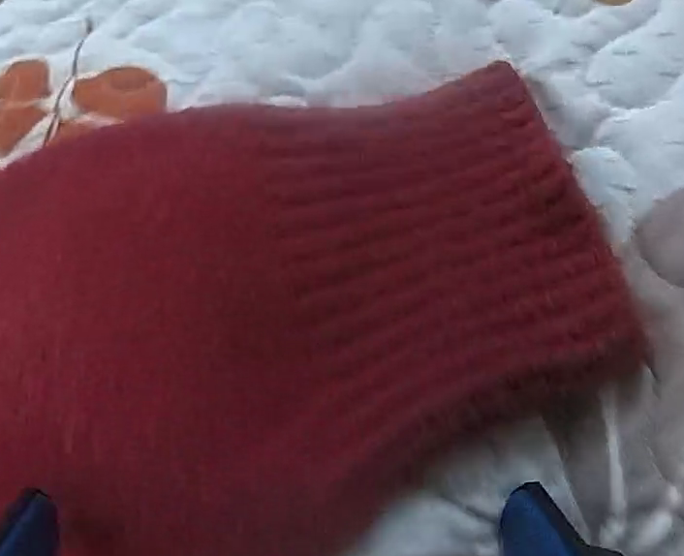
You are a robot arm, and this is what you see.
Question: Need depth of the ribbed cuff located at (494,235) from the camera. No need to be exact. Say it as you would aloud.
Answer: one hundred eleven millimetres

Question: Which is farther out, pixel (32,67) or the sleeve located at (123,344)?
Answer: pixel (32,67)

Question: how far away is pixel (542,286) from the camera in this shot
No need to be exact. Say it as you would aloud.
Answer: one hundred seven millimetres

